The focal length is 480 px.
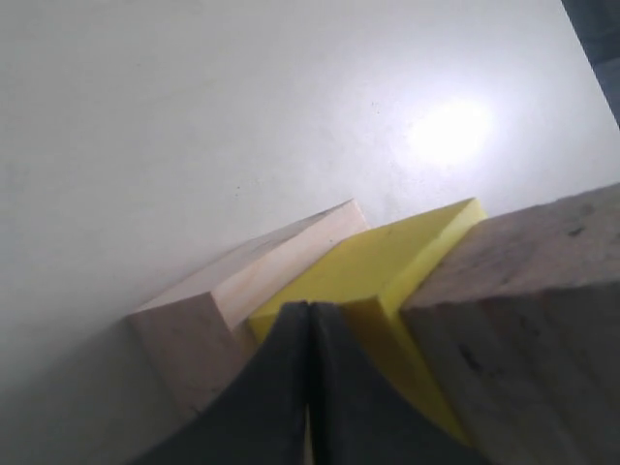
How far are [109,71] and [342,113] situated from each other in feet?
0.51

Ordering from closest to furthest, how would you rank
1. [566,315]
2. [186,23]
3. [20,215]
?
[566,315], [20,215], [186,23]

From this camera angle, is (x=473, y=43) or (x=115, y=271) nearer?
(x=115, y=271)

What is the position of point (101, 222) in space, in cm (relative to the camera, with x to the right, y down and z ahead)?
(-9.1, 0.5, 21.0)

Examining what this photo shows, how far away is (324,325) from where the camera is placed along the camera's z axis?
0.331ft

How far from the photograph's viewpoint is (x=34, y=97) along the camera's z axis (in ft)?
0.68

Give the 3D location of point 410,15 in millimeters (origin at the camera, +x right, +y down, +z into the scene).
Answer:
(90, -173, 423)

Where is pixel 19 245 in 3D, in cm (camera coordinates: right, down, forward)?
(-11.3, 1.4, 18.9)

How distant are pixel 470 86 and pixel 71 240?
388mm

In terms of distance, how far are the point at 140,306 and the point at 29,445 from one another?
0.206ft

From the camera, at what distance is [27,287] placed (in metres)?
0.19

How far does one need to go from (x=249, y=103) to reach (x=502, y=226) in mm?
186

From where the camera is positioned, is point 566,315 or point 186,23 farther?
point 186,23

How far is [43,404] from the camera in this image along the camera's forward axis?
0.592 feet

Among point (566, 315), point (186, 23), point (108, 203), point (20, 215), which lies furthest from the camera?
point (186, 23)

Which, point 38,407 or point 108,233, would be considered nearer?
point 38,407

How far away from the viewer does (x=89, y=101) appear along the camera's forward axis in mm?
221

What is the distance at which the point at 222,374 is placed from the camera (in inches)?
6.52

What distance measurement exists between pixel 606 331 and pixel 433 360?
0.04 metres

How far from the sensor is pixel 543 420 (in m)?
0.10

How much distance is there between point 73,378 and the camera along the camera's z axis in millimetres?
189

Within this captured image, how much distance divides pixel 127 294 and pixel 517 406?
16.4 centimetres

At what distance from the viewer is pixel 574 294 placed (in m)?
0.08
